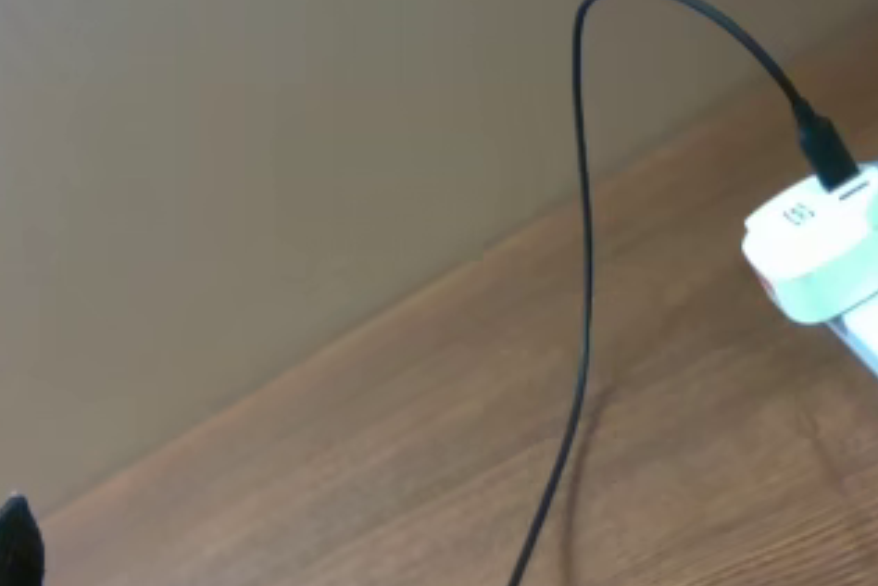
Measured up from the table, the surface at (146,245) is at 134 millimetres.
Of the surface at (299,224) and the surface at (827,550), the surface at (299,224) is higher.
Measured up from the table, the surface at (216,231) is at 116 millimetres.
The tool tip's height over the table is 186 millimetres.
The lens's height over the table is 246 millimetres.
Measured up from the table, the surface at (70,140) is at 221 millimetres.
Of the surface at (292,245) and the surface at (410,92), the surface at (292,245) is lower.
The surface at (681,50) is 45 millimetres above the table.
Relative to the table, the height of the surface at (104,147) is 204 millimetres.
